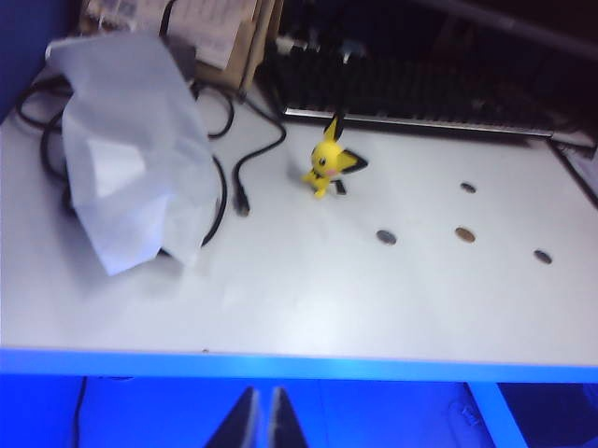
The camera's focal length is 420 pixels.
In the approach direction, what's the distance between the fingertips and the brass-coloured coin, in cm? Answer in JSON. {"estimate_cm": 30.4}
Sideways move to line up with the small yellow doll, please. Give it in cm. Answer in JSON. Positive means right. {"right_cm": 2.9}
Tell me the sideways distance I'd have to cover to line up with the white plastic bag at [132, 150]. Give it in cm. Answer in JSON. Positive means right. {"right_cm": -12.7}
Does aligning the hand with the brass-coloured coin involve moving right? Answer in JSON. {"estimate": true}
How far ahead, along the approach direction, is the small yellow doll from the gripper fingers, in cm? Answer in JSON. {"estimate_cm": 28.9}
